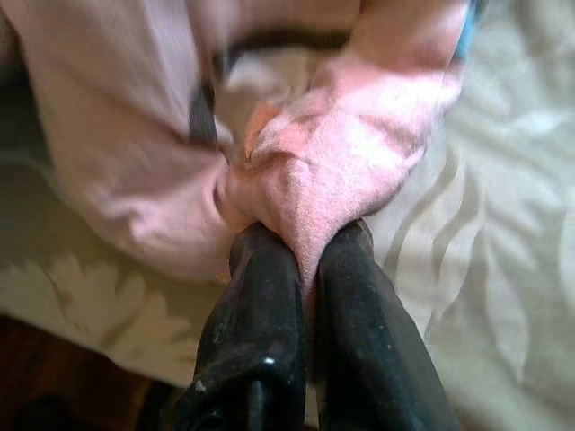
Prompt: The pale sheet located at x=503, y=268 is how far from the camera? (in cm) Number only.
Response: 13.1

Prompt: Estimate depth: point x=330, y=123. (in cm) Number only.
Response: 9.0

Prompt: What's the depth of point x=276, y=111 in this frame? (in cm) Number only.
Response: 10.9

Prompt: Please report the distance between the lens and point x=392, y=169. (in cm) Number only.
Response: 9.1

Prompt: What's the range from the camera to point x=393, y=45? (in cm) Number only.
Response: 10.6

